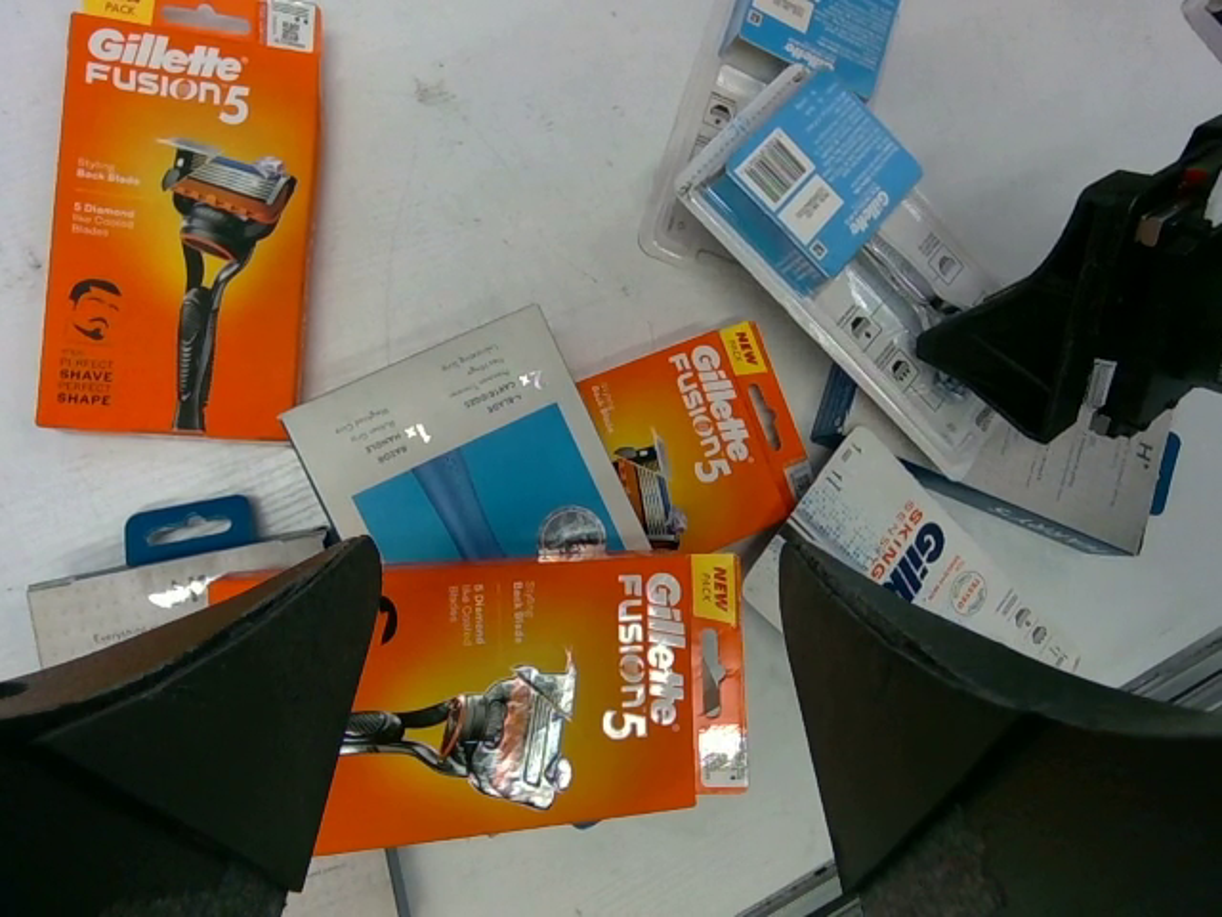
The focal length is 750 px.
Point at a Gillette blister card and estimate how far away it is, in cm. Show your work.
Pixel: (537, 696)
Edges: (521, 563), (533, 826)
Apparent size = √((533 - 521)² + (826 - 563)²) = 263 px
Real size ≈ 9.8 cm
Distance = focal length × real size / apparent size = 750 × 9.8 / 263 = 27.9 cm
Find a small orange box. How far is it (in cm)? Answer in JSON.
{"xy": [188, 134], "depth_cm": 31.8}
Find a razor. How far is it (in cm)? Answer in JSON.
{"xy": [231, 201], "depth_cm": 32.1}
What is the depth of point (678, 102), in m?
0.394
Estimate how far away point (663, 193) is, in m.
0.389
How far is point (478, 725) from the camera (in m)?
0.275
